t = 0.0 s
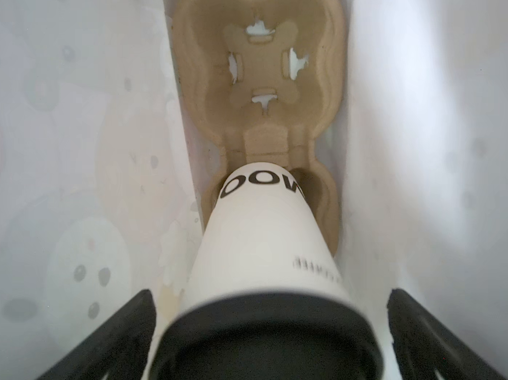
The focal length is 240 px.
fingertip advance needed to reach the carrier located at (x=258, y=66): 131 millimetres
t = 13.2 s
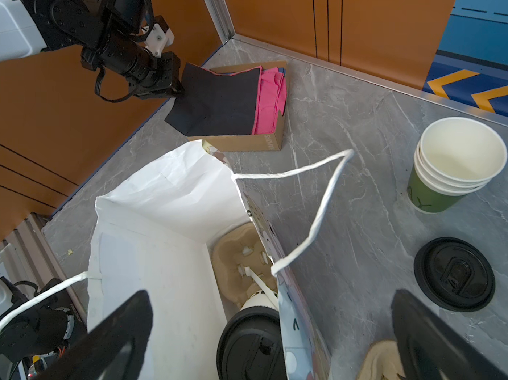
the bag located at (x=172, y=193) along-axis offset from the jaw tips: 162 millimetres
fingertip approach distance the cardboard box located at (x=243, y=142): 421 millimetres
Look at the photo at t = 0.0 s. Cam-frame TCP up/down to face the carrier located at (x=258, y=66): up
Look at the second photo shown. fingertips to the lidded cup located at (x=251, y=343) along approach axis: 76 millimetres
